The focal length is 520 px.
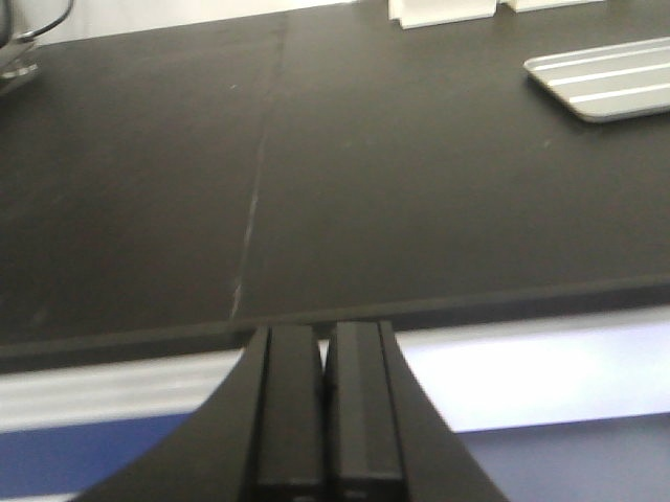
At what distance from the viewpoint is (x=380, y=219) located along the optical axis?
14.56 inches

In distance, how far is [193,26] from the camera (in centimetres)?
89.7

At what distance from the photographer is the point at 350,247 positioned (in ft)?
1.143

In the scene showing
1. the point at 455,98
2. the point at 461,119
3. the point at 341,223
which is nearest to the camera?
the point at 341,223

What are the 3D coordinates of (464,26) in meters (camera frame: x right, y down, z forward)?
(0.189, -0.273, 0.696)

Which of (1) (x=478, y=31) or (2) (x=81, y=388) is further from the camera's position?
(1) (x=478, y=31)

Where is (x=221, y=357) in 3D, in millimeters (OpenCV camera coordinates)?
(-64, 80, 319)

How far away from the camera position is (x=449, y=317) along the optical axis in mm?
303

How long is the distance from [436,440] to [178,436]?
1.51 inches

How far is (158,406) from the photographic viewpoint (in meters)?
0.364

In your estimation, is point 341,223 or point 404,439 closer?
point 404,439

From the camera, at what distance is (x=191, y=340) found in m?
0.313

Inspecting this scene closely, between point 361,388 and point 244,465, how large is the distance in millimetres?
28

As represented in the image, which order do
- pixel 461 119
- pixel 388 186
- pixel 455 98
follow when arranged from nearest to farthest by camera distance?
pixel 388 186, pixel 461 119, pixel 455 98

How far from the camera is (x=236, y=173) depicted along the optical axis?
45.3cm

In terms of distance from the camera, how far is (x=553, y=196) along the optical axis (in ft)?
1.189

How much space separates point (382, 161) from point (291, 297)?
6.61 inches

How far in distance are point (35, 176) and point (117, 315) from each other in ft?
0.829

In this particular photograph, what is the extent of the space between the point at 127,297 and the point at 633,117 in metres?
0.424

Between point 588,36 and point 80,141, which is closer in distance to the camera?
point 80,141

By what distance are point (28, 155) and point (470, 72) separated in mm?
481

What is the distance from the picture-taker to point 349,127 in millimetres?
496

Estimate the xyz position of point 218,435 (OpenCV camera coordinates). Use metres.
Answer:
(-0.016, 0.031, 0.077)
